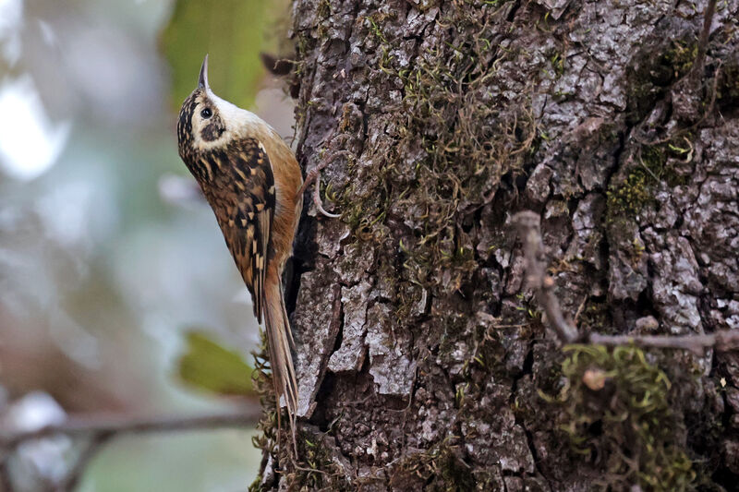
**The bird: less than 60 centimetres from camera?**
yes

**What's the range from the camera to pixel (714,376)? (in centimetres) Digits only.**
21.6

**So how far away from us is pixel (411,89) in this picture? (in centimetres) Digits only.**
25.1

